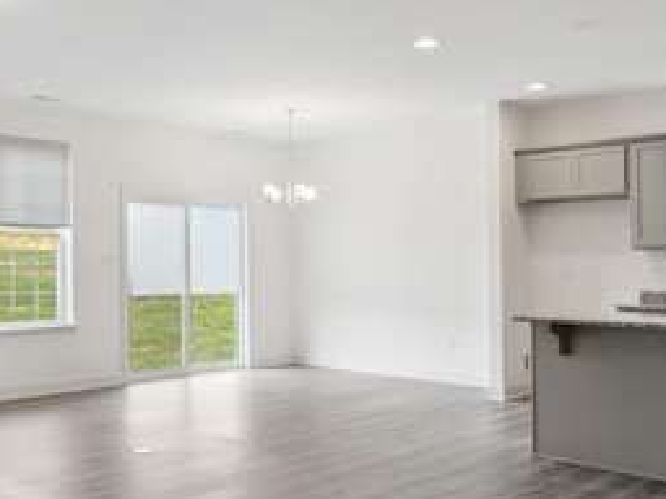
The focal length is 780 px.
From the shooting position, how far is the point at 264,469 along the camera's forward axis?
483cm

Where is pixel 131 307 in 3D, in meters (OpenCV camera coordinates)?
(-2.20, 0.63, 8.19)

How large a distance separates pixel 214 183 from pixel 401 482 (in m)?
5.23

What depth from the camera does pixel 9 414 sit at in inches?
247

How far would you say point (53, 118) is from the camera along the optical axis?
7.39 m

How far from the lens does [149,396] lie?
7355 mm

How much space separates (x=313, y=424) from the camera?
6.18m

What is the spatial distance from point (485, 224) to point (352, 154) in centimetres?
198

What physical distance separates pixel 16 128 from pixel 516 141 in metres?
4.78

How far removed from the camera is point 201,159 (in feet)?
29.2

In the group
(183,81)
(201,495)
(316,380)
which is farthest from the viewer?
(316,380)

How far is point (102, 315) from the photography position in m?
7.79

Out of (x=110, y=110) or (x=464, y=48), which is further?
(x=110, y=110)

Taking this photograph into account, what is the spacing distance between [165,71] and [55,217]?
224 cm

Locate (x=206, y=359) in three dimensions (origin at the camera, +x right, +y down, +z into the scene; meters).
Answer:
(-1.53, 1.31, 9.12)

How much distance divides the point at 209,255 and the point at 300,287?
1.40 metres

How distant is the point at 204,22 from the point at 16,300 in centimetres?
369

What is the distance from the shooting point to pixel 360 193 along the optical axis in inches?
367

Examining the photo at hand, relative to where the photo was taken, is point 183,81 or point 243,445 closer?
point 243,445

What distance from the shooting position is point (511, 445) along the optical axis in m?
5.65

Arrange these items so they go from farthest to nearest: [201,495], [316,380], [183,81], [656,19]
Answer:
[316,380] → [183,81] → [656,19] → [201,495]

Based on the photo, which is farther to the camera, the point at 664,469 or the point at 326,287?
the point at 326,287

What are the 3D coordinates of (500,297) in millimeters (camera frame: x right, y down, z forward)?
(1508, 452, 7543)
